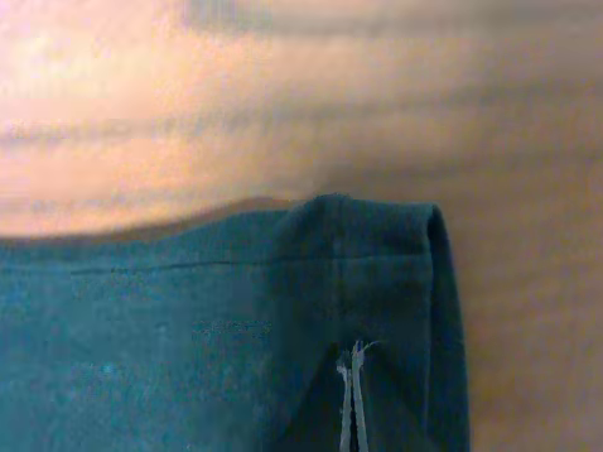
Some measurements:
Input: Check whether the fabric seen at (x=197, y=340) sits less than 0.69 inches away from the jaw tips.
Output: No
